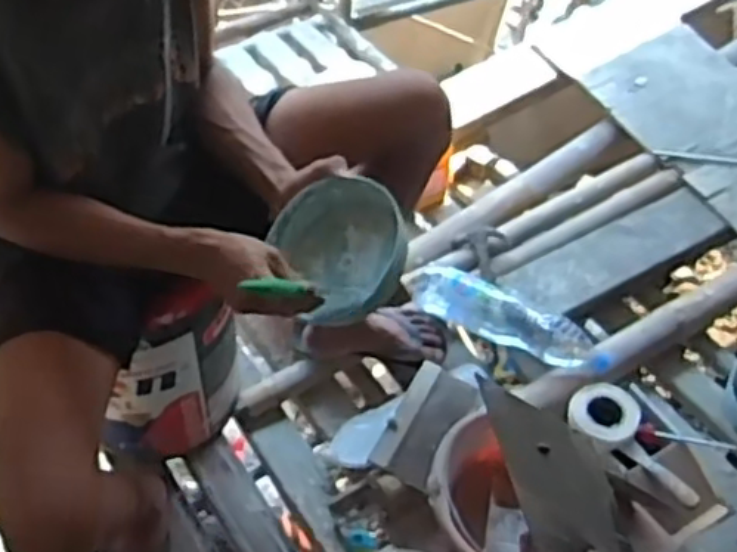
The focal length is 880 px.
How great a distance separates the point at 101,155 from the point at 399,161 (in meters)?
0.43

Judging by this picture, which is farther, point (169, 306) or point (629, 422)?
point (629, 422)

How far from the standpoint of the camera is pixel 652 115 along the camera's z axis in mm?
1827

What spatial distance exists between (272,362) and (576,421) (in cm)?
53.4

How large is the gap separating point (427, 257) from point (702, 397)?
537 mm

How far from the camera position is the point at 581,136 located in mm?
1843

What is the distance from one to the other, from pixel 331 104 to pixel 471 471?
57.4cm

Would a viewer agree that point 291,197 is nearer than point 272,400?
Yes

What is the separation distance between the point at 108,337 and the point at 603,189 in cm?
103.2

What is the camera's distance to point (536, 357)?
1.49 metres

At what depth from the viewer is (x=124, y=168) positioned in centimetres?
106.3

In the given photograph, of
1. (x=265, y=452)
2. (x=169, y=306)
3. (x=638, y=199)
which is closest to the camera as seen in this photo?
(x=169, y=306)

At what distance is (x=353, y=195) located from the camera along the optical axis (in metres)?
1.04

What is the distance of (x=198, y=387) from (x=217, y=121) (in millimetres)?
403

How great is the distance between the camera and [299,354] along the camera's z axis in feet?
4.97

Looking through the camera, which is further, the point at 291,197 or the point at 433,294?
the point at 433,294

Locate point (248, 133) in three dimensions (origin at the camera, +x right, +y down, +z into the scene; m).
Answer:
(-0.155, -0.185, 1.149)

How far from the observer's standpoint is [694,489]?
1352 millimetres

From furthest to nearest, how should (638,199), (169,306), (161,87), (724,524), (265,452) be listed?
(638,199)
(265,452)
(724,524)
(169,306)
(161,87)

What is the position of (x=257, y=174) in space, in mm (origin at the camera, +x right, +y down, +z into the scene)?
(-140, -128, 1119)

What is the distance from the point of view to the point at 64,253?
3.364ft

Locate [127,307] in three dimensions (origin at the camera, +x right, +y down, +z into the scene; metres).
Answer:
(-0.305, 0.040, 1.123)

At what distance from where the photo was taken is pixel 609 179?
5.718 ft
